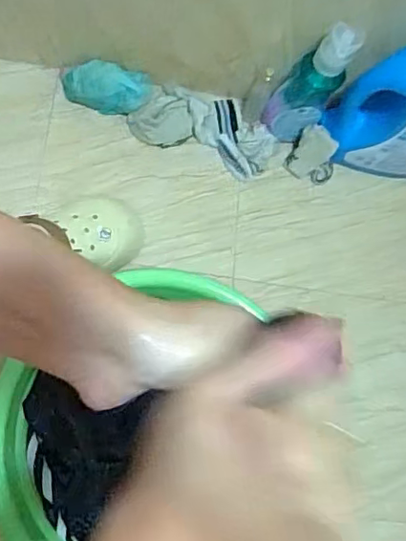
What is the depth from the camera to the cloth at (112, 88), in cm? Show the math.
Opposite edges: (62, 72), (145, 101)
True size across the line of sight ≈ 13.2 cm
Size in the image = √((145 − 62)² + (101 − 72)²) = 88 px
Focal length ≈ 570 px
Depth = focal length × true size ÷ size in the image = 570 × 13.2 ÷ 88 = 85.5 cm
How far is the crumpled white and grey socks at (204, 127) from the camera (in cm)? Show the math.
Opposite edges: (140, 106), (274, 155)
True size across the line of sight ≈ 21.7 cm
Size in the image = √((274 − 140)² + (155 − 106)²) = 143 px
Depth = focal length × true size ÷ size in the image = 570 × 21.7 ÷ 143 = 86.5 cm
